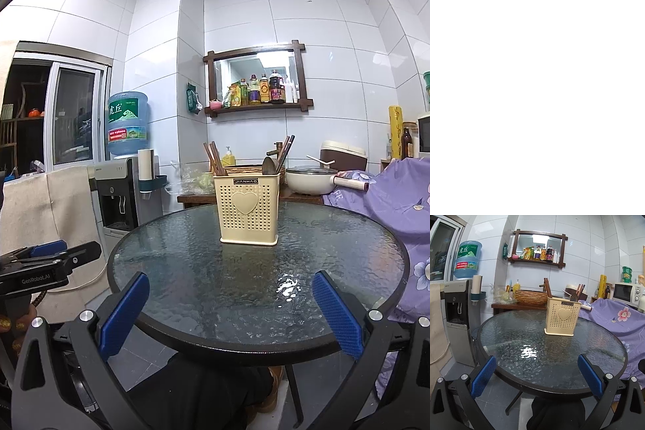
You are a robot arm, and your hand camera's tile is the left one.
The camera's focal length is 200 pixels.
1. Can you tell how far the heart @ (245, 201) is from the camera?
A: 8.7 in
B: 16.9 in
B
2. Need depth of pixel (262, 206) from the camera.
A: 7.5 in
B: 16.5 in
B
3. Seen from the camera, which is farther off, pixel (110, 90) or the spoon @ (268, 165)?
A: pixel (110, 90)
B: the spoon @ (268, 165)
A
